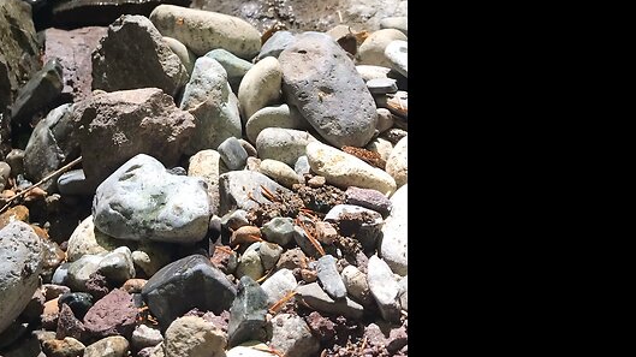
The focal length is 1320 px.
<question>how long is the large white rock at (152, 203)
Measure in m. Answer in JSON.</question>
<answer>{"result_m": 0.11}</answer>
